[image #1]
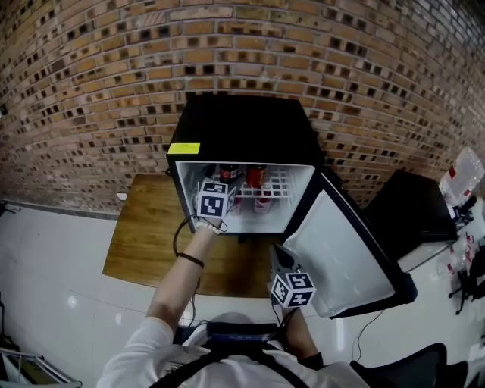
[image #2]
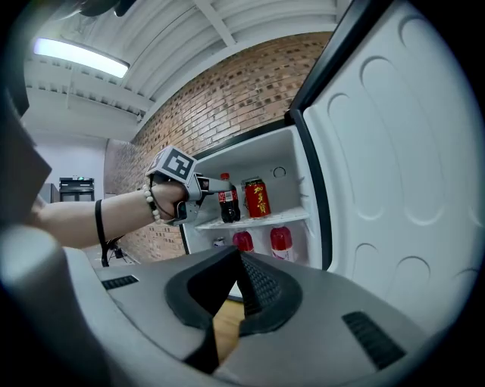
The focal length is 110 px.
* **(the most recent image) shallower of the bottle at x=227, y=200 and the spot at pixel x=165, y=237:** bottle at x=227, y=200
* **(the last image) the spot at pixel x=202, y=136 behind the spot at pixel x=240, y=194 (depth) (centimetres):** 32.2
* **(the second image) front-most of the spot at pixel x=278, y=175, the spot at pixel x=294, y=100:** spot at pixel x=294, y=100
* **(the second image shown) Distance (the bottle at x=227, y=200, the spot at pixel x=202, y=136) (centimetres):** 69.1
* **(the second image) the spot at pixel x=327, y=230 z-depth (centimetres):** 14.6
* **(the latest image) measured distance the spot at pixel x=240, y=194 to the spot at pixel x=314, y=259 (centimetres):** 35.0
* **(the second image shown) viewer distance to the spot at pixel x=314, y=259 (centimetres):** 21.9
